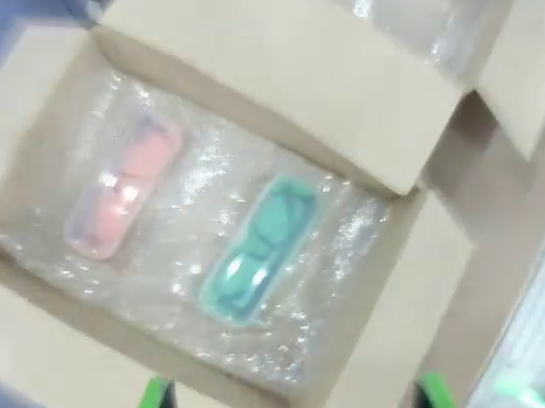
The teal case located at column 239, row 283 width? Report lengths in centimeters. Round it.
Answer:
About 6 cm
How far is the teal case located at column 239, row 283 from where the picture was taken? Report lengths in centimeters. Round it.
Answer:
About 44 cm
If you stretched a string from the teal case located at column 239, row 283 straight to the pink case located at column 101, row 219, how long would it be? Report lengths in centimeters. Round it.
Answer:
About 16 cm
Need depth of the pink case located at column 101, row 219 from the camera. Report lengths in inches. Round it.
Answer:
About 16 in
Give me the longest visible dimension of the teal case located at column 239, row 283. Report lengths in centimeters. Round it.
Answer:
About 17 cm
